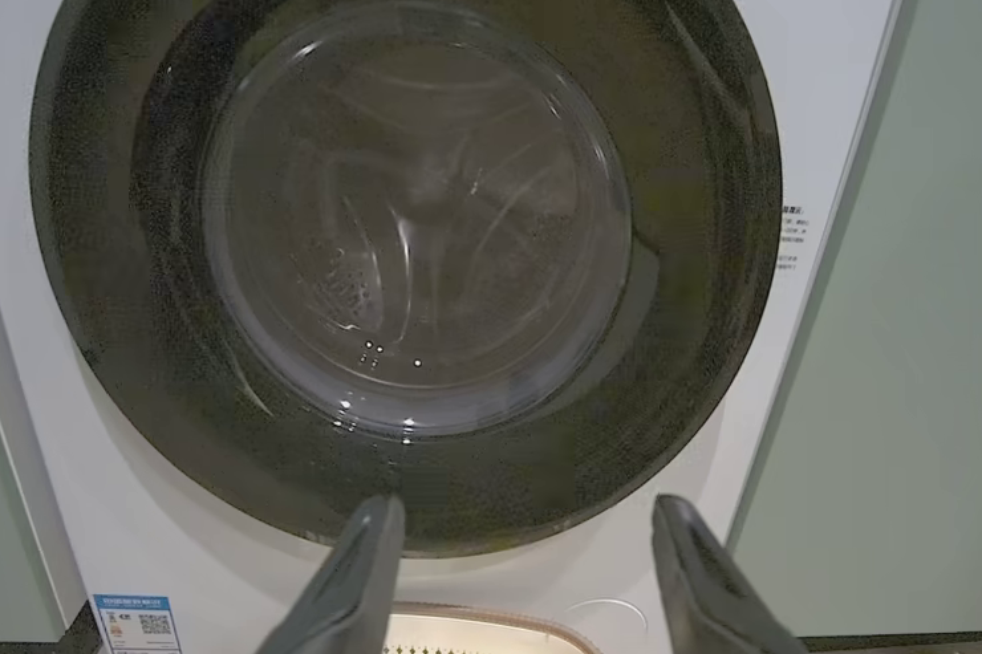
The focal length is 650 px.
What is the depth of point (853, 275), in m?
0.50
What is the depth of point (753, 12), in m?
0.40
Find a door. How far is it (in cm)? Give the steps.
Location: (122, 356)
Opposite edges: (40, 257), (778, 257)
Size in the image = 778 - 40 = 738 px
Real size: about 47.5 cm
Depth = focal length * real size / size in the image = 650 * 47.5 / 738 = 41.8 cm
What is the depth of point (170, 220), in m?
0.43
